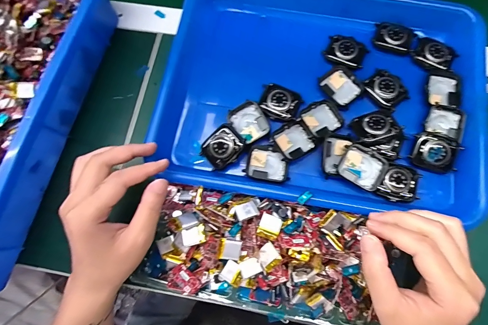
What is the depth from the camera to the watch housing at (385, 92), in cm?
29.3
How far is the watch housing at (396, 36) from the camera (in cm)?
31.1
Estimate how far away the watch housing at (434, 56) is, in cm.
30.5
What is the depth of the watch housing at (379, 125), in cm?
27.8
